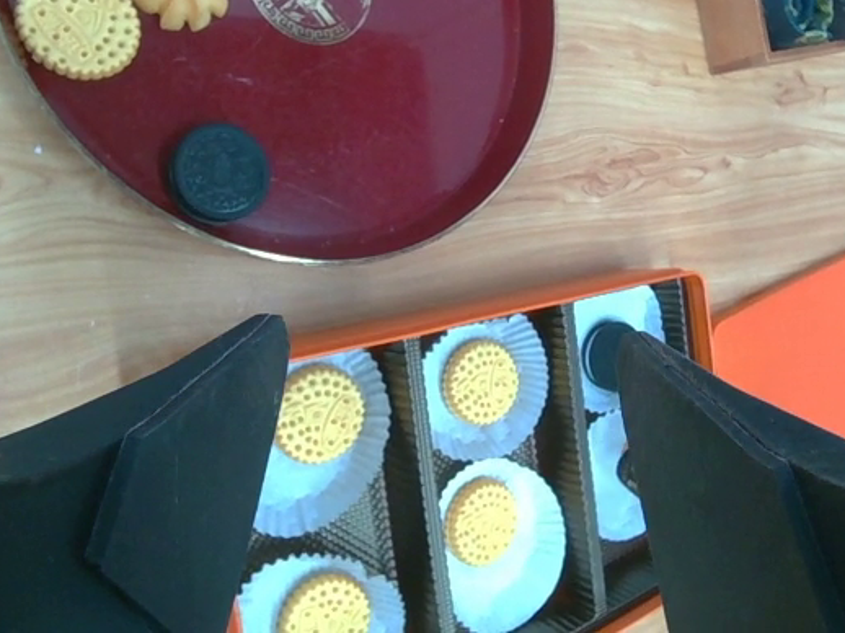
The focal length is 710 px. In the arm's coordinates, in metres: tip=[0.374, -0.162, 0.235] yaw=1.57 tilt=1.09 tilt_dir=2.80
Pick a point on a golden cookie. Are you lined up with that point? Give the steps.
Golden cookie: pixel (75, 13)
Where the gripper would land if lowered vertically: (198, 327)
Error right in the image ≈ -0.064 m
Error up in the image ≈ 0.131 m
Image right, in the arm's axes = (cos(yaw), sin(yaw)) = (cos(1.57), sin(1.57)) = (0.001, 1.000)
Image up, in the arm's axes = (-sin(yaw), cos(yaw)) = (-1.000, 0.001)
Move = error right × image right + error up × image up = -0.064 × (0.001, 1.000) + 0.131 × (-1.000, 0.001) = (-0.131, -0.064) m
New position = tip + move = (0.374, -0.162) + (-0.131, -0.064) = (0.243, -0.226) m
Length of the move = √((-0.131)² + (-0.064)²) = 0.146 m
Lined up (within 0.02 m)? 0.146 ≥ 0.02, so no
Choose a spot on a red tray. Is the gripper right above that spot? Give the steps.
Red tray: pixel (389, 111)
Where the gripper would land if lowered vertically: (198, 327)
Error right in the image ≈ 0.095 m
Error up in the image ≈ 0.120 m
Image right, in the arm's axes = (cos(yaw), sin(yaw)) = (cos(1.57), sin(1.57)) = (0.001, 1.000)
Image up, in the arm's axes = (-sin(yaw), cos(yaw)) = (-1.000, 0.001)
Move = error right × image right + error up × image up = 0.095 × (0.001, 1.000) + 0.120 × (-1.000, 0.001) = (-0.120, 0.095) m
New position = tip + move = (0.374, -0.162) + (-0.120, 0.095) = (0.254, -0.067) m
Length of the move = √((-0.120)² + 0.095²) = 0.153 m
Lined up (within 0.02 m)? 0.153 ≥ 0.02, so no
